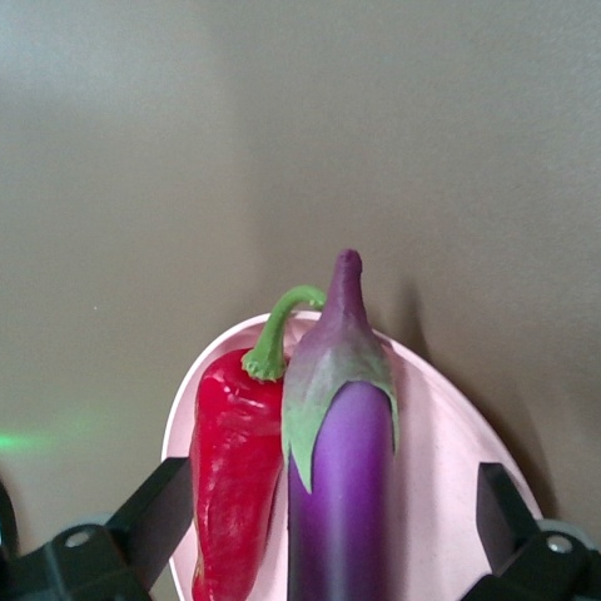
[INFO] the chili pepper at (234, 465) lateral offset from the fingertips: 1.7 inches to the left.
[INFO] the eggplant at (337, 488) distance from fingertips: 0.9 inches.
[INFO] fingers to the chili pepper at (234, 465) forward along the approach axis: 1.5 inches.
